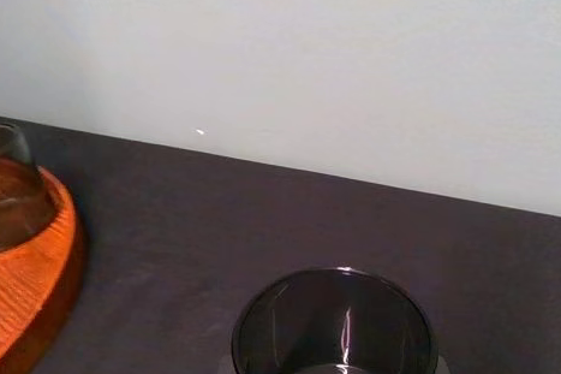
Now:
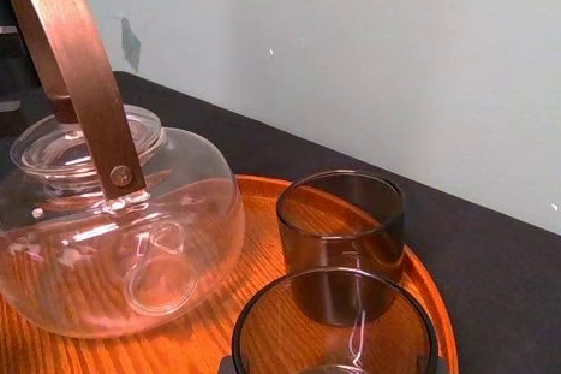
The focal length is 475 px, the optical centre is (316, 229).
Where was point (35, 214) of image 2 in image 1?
out of view
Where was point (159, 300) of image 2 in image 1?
out of view
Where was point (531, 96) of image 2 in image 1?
[155, 49]
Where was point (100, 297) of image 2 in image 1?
out of view
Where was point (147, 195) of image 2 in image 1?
out of view
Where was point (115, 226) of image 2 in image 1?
out of view
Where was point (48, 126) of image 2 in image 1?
out of view
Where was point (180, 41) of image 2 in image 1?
out of view
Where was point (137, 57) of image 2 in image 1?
out of view
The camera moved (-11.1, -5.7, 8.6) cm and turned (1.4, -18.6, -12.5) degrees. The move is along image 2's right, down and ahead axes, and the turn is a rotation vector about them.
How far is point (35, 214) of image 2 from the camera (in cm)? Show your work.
Same point in image 1: out of view, so can't triangulate
Depth by eye ≈ 23.5 cm
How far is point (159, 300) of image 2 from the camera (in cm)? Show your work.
Same point in image 1: out of view, so can't triangulate
Depth by eye ≈ 24.6 cm
